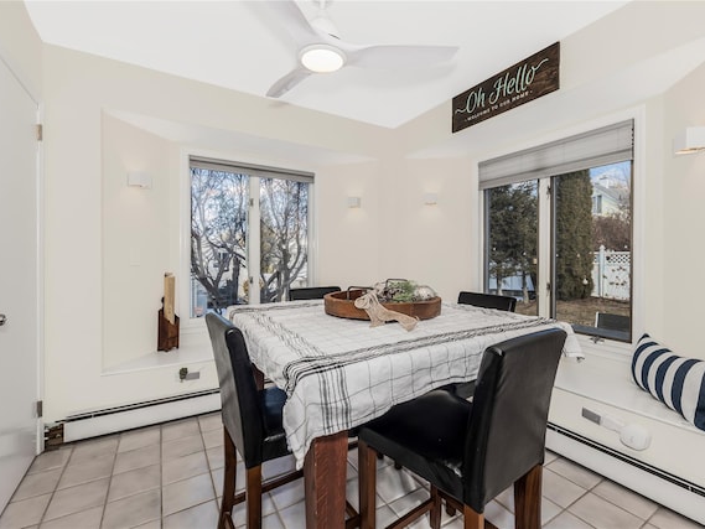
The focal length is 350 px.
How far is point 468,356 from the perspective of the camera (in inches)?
50.2

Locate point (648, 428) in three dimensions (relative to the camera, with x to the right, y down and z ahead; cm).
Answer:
(150, 83, 174)

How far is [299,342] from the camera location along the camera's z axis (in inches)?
49.2

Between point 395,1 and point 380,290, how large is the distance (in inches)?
65.7

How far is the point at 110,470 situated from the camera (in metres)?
2.04

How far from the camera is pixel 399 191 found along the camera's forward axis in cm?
383

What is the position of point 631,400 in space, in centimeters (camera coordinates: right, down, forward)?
(155, 76, 191)

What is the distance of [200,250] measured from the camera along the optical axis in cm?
336

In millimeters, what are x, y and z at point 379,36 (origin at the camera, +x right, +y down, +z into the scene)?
(184, -1517, 2320)

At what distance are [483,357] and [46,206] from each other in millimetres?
2700

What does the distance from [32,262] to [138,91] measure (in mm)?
1377

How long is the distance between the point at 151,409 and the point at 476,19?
340 centimetres

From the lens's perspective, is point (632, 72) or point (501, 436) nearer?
point (501, 436)

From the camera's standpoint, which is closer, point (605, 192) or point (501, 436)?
point (501, 436)

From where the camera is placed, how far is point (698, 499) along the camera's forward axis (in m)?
1.58

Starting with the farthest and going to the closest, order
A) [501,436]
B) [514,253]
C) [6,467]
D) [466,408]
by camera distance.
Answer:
[514,253]
[6,467]
[466,408]
[501,436]

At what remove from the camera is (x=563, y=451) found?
2.13 m

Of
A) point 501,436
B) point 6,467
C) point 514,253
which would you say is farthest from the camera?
point 514,253

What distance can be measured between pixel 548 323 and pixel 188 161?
10.3ft

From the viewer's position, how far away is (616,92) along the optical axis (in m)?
2.19

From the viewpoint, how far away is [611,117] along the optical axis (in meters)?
2.41

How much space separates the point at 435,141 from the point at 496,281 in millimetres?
1482

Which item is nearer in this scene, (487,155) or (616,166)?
(616,166)
